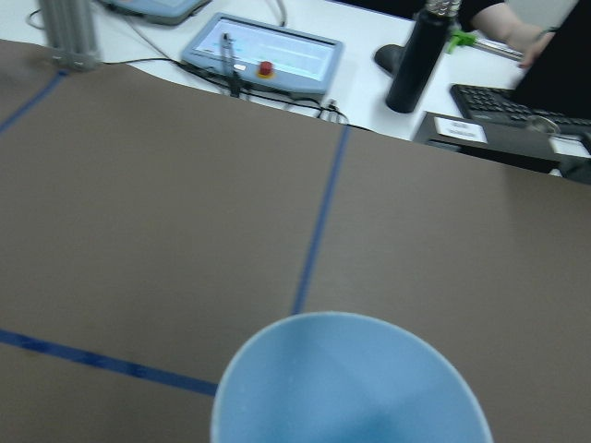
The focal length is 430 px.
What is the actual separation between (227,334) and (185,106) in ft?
1.397

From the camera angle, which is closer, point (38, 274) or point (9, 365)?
point (9, 365)

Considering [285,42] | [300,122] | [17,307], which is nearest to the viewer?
[17,307]

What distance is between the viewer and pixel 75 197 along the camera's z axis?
49.8cm

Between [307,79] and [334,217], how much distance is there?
0.415 m

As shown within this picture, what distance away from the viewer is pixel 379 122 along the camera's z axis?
80.1cm

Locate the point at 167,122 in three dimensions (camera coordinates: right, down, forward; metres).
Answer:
(-0.190, -0.145, 0.633)

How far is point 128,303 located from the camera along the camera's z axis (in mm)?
394

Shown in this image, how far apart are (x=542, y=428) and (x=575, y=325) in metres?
0.144

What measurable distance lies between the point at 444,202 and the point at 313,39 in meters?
0.589

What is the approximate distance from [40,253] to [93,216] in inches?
2.78

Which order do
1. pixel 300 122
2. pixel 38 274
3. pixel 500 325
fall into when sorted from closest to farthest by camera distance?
pixel 38 274
pixel 500 325
pixel 300 122

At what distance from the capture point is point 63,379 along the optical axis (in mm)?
330

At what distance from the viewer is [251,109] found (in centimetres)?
71.7

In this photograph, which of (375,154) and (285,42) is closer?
(375,154)

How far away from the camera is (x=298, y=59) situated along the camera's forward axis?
0.907 meters

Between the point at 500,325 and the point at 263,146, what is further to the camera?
the point at 263,146

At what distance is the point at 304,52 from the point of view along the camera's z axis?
939 millimetres

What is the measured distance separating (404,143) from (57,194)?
517 millimetres

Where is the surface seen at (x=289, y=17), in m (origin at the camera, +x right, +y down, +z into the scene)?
(-0.017, -0.549, 1.151)

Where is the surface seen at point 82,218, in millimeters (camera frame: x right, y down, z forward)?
(-237, -2, 473)

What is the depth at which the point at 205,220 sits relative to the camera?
0.497m

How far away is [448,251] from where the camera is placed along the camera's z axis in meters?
0.512
